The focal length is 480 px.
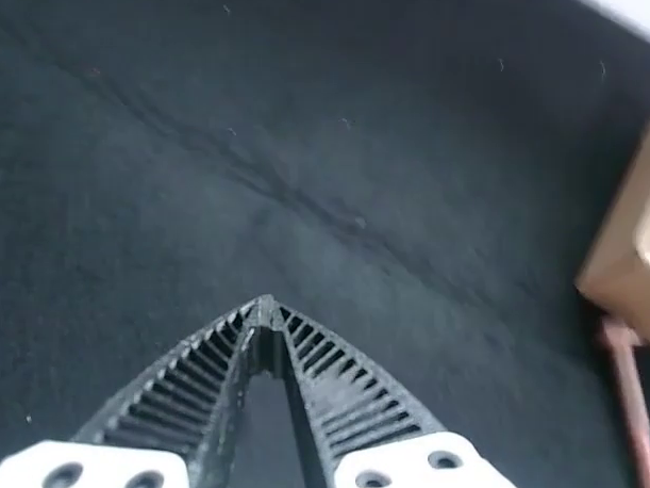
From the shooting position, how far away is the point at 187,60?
225 mm

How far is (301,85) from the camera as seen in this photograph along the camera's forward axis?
0.236m

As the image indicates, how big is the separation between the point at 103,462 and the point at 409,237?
0.536 ft

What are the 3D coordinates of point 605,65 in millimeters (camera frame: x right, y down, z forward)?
(181, -115, 316)

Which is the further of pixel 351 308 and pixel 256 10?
pixel 256 10

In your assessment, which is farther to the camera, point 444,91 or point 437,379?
point 444,91

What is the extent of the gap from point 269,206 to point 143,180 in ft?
0.171

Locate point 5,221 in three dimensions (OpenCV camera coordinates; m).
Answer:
(-0.116, -0.008, 0.174)

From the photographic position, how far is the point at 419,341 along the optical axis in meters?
0.193

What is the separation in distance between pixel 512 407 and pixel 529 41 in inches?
8.83

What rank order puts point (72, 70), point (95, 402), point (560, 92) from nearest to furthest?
1. point (95, 402)
2. point (72, 70)
3. point (560, 92)

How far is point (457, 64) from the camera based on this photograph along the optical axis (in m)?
0.274

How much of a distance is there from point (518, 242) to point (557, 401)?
0.233 ft

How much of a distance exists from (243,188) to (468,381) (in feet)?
0.393

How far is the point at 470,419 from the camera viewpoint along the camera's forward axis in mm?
185

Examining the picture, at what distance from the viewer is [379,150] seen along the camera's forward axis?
0.232 meters

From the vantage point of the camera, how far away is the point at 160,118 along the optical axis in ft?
0.682

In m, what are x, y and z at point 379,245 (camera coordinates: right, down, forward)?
(0.023, 0.001, 0.209)

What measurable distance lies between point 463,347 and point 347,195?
80 millimetres

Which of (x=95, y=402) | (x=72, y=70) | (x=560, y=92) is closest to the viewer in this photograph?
(x=95, y=402)

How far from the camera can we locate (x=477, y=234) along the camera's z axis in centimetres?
22.5

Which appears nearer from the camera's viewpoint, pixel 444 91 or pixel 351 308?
pixel 351 308

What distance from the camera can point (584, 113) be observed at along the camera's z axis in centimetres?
28.8
